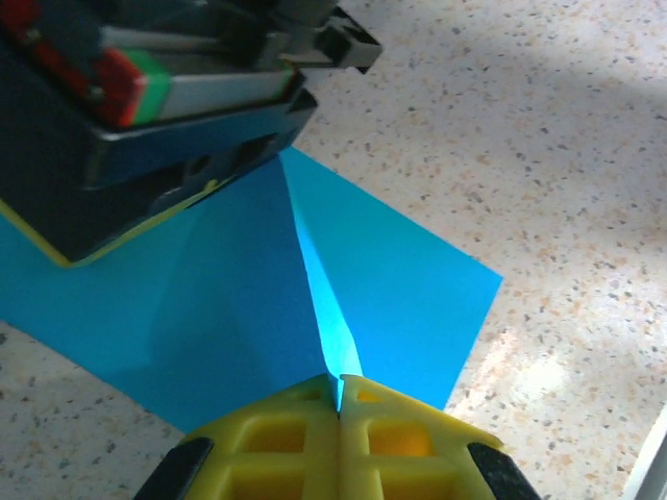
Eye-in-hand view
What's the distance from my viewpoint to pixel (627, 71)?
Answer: roughly 186 millimeters
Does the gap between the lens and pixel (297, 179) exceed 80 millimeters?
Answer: yes
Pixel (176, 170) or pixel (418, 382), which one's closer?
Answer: pixel (176, 170)
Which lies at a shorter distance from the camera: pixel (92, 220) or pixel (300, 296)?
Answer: pixel (92, 220)
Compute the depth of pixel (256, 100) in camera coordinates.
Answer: roughly 71 millimeters
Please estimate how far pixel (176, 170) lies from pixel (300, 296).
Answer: roughly 55 millimeters
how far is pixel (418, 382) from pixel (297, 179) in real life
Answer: roughly 75 millimeters
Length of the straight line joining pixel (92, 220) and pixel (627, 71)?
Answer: roughly 226 millimeters
